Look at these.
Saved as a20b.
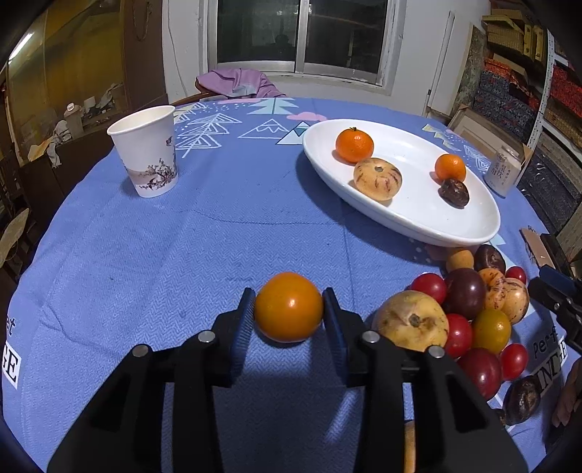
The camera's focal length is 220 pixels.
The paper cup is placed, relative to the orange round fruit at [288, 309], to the left in this shot.
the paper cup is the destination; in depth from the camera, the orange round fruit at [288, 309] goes farther
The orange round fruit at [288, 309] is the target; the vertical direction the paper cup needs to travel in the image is down.
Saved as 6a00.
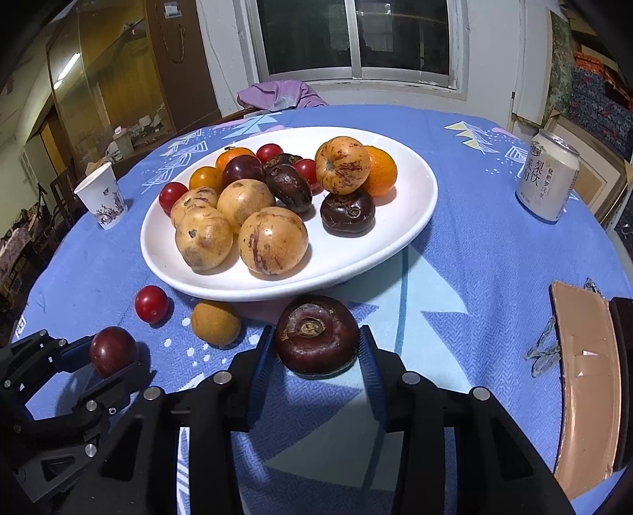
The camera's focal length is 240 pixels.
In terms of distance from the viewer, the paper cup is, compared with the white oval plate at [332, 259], farther.
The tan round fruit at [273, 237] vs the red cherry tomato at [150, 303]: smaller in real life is the red cherry tomato.
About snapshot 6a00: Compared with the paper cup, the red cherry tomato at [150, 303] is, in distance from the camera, closer.
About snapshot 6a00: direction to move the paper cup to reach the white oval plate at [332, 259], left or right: right
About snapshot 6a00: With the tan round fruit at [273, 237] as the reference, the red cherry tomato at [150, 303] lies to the left in the picture.
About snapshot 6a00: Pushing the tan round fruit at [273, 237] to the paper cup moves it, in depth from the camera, farther
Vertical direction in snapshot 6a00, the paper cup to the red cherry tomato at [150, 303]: down.
